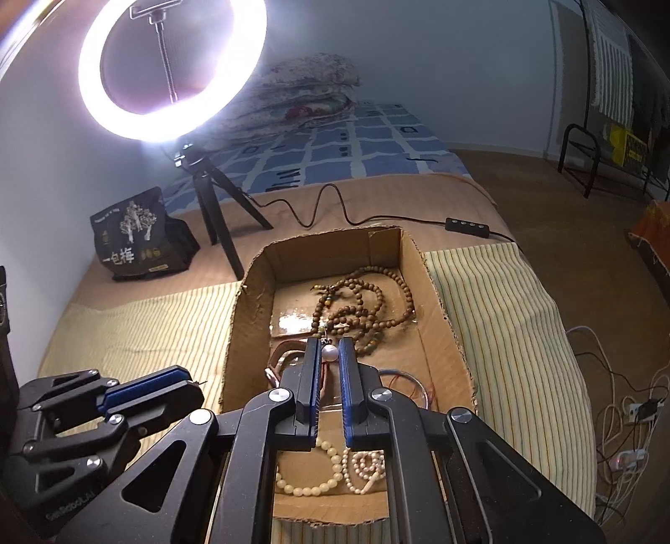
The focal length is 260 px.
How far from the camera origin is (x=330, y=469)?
0.539 ft

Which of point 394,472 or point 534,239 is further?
point 534,239

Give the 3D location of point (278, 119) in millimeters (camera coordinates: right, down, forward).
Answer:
(-209, -649, 895)

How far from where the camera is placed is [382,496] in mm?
138

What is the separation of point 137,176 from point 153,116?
66.1cm

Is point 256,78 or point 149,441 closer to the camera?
point 149,441

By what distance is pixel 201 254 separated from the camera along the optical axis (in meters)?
0.41

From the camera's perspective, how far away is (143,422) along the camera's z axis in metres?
0.08

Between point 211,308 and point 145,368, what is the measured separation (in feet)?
0.42

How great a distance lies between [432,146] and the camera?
62.0 centimetres

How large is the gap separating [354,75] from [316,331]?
38.25 inches

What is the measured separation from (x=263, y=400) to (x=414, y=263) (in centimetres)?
20.6

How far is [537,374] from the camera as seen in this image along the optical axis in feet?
0.59

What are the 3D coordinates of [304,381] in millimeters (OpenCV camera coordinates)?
(-9, 36, 85)

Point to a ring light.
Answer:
(168,126)

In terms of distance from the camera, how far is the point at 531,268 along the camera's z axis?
0.26m

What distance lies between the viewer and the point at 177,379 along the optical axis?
113mm

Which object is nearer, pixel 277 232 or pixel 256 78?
pixel 277 232
